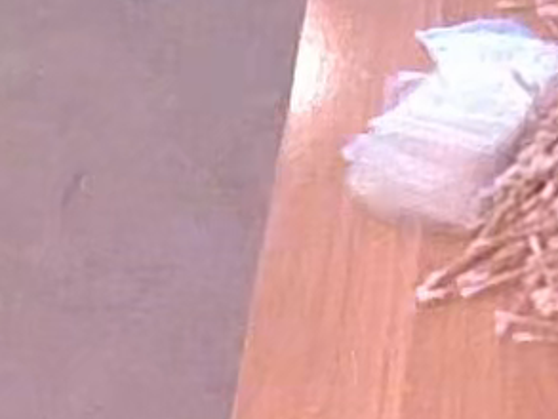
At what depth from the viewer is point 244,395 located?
2.012 feet

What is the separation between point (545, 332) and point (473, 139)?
4.86 inches

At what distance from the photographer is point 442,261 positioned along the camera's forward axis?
25.59 inches

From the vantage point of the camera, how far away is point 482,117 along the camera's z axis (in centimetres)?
69.2

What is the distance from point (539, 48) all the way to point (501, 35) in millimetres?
29

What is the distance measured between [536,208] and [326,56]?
18.3 centimetres

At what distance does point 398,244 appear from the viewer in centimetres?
66.1

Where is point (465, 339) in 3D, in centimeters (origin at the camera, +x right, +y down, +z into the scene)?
(9.2, 6.5, 61.8)

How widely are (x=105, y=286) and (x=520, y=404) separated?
0.84 meters

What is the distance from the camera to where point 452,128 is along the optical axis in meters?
0.69

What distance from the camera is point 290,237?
672mm

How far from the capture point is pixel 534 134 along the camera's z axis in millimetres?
672

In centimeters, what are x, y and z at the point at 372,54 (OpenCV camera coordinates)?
(5.7, -9.4, 76.3)

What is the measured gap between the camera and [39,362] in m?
1.32

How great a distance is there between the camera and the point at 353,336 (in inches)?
24.76

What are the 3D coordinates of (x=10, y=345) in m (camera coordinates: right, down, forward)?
(-0.274, 0.141, 1.342)
